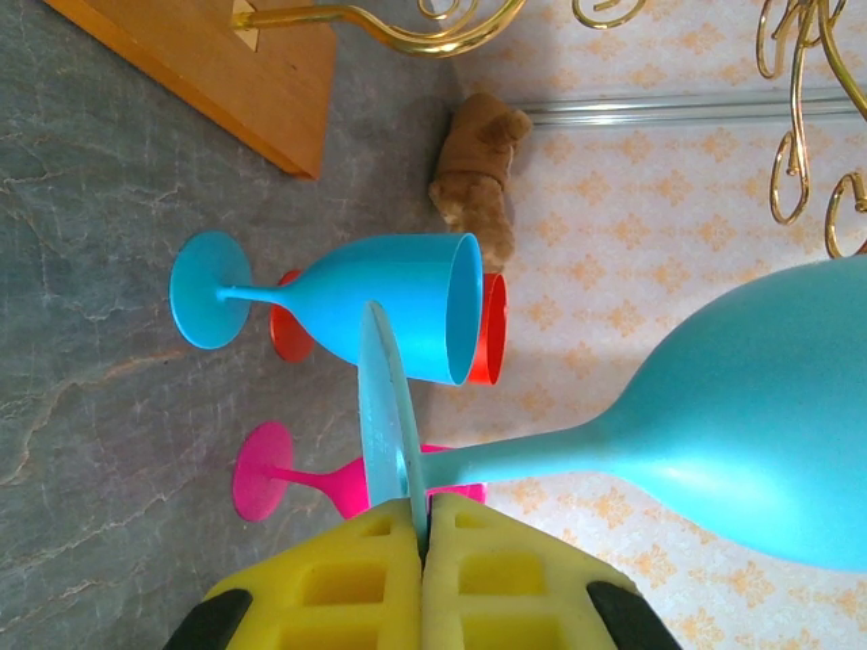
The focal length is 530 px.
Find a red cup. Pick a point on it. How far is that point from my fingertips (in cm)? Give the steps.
Where the fingertips would meet: pixel (433, 523), depth ≈ 9.4 cm
Red cup: pixel (485, 369), depth ≈ 36.0 cm
Forward = object depth - fingertip depth = 36.0 - 9.4 = 26.6 cm
Right of the fingertips ≈ 3.8 cm
Down from the fingertips ≈ -0.6 cm
Total distance = √(forward² + right² + down²) = √(26.6² + 3.8² + (-0.6)²) = 26.9 cm
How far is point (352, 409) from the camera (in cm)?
55.8
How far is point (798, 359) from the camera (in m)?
0.094
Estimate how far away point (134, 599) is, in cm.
29.7
